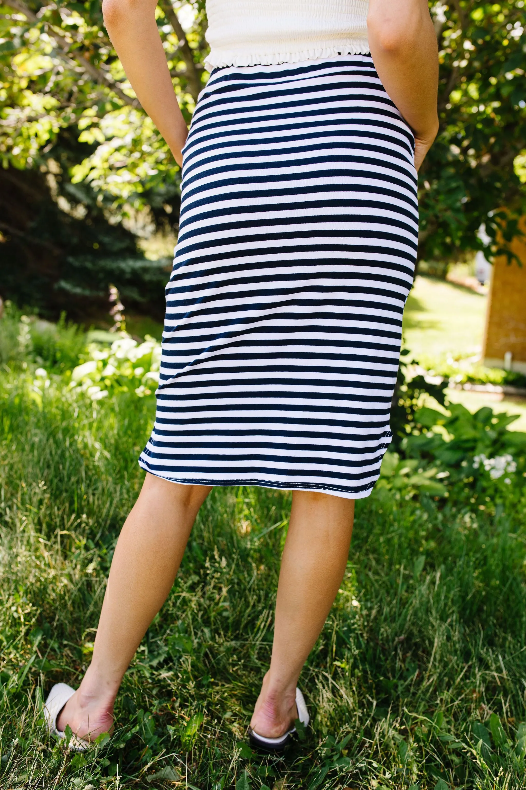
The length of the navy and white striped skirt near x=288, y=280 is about 0.59 m.
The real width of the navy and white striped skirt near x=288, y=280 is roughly 0.32 m.
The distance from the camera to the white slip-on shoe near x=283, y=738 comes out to 1.36 m.
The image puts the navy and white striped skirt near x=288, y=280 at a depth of 1.22 m.
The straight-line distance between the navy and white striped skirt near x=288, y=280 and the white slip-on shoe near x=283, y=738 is 0.69 m.
